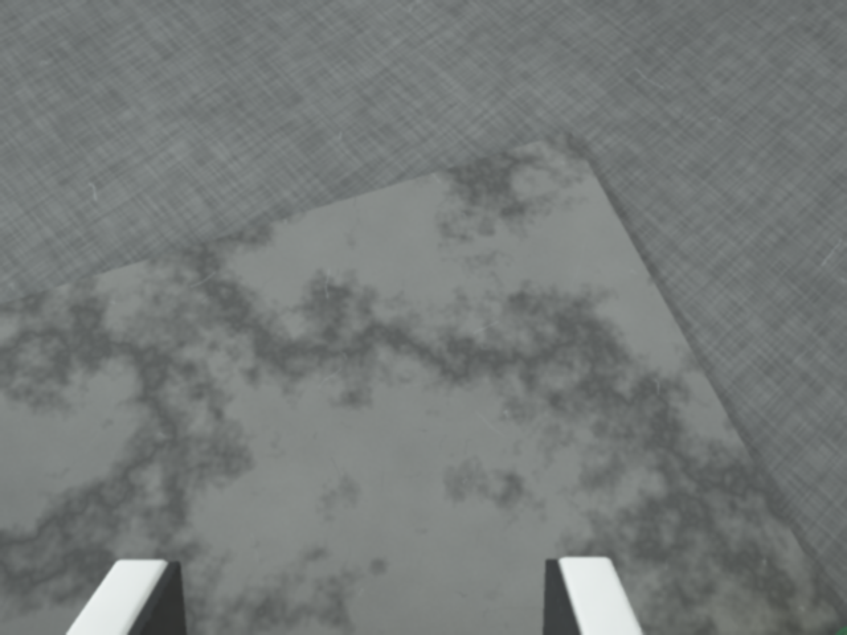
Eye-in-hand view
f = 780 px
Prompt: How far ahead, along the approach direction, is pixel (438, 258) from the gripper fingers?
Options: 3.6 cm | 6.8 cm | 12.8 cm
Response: 12.8 cm

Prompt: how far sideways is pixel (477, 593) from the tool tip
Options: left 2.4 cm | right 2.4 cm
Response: right 2.4 cm

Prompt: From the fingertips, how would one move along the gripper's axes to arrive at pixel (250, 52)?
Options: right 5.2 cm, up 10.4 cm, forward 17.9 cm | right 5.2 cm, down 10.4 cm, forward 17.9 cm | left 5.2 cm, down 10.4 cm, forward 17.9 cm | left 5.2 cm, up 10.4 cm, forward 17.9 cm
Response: left 5.2 cm, up 10.4 cm, forward 17.9 cm

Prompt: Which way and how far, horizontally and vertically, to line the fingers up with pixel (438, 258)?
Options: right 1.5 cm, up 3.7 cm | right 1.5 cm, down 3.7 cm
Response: right 1.5 cm, up 3.7 cm

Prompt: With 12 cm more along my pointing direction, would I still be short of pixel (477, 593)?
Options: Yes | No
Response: No

